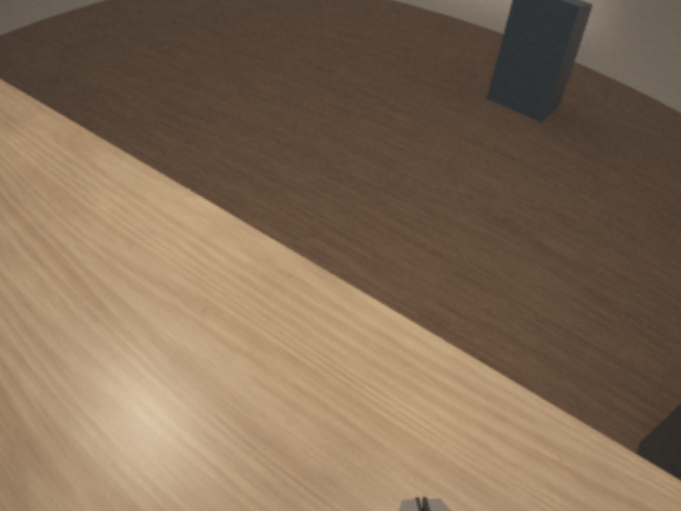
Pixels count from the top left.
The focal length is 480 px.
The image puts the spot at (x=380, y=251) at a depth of 1.485 metres.
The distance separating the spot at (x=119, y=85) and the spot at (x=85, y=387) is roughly 2.624 metres.
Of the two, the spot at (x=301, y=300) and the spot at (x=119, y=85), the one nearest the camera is the spot at (x=301, y=300).
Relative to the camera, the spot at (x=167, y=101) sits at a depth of 2.200 metres.
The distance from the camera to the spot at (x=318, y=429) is 0.167 metres.
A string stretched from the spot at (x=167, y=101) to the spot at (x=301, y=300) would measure 2.289 metres.
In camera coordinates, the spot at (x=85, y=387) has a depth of 0.169 metres.
